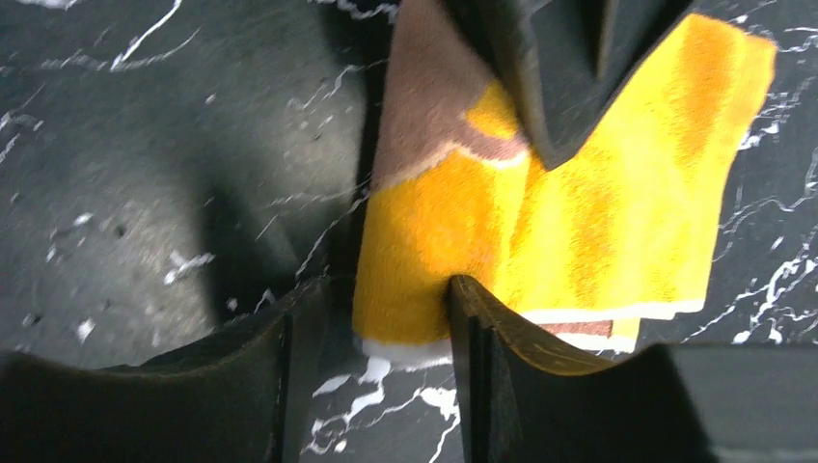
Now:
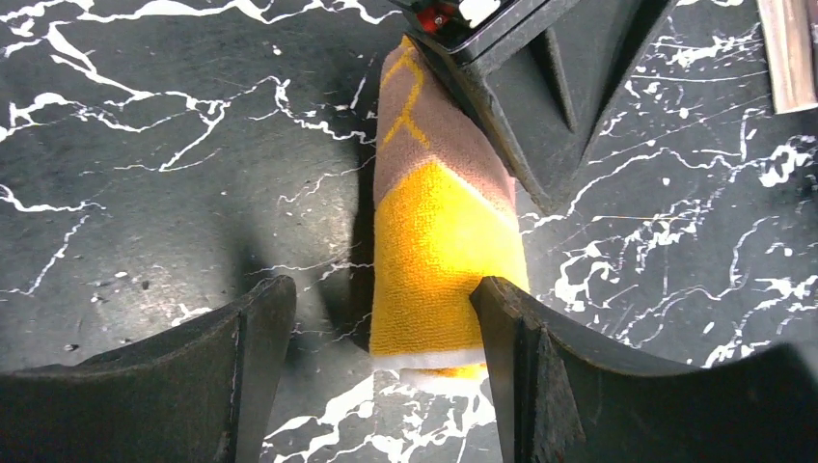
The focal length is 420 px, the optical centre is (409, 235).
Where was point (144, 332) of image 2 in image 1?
[128, 293]
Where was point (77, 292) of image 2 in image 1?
[25, 246]
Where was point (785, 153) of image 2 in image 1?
out of view
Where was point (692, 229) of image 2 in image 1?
[774, 129]
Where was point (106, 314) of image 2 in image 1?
[71, 274]
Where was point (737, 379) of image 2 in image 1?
on the gripper
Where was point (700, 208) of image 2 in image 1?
[786, 103]
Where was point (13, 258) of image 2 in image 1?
out of view
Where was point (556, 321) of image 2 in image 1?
on the gripper
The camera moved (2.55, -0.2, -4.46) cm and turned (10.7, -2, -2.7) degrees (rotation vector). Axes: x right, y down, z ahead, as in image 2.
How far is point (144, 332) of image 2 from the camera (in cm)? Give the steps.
Same point in image 1: (128, 293)
Lens distortion: small
With the camera's turn undone = (128, 293) rotated by (-10.7, 2, 2.7) degrees = (134, 360)
Shift in y = 360 − 332 = 28 px
Pixels from centre = 360 − 235 = 125 px
Depth = (focal length × move down − pixels from centre × move ahead) ÷ shift = (420 × (-0.2) − 125 × (-4.46)) ÷ 28 = (-84 − (-557.5)) ÷ 28 = 473.5 ÷ 28 = 16.9 cm
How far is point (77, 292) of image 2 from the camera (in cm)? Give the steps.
Same point in image 1: (25, 246)
Lens distortion: small
With the camera's turn undone = (25, 246) rotated by (-10.7, 2, 2.7) degrees = (43, 306)
Shift in x = 43 − 77 = -34 px
Pixels from centre = 43 − 409 = -366 px
Depth = (focal length × move right − pixels from centre × move ahead) ÷ shift = (420 × 2.55 − (-366) × (-4.46)) ÷ (-34) = (1071 − 1632.36) ÷ (-34) = -561.36 ÷ (-34) = 16.5 cm
